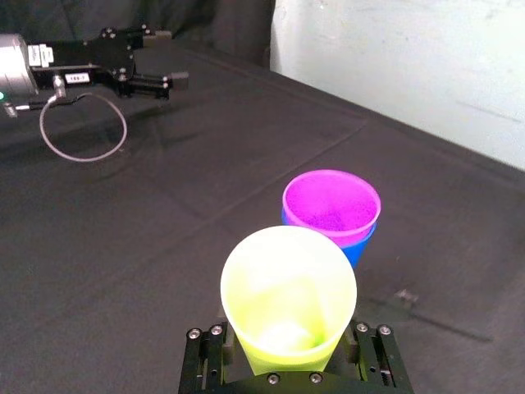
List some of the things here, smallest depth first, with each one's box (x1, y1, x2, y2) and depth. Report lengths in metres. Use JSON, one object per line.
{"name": "blue cup", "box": [281, 210, 377, 268], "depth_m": 0.209}
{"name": "purple cup", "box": [282, 170, 381, 248], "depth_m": 0.249}

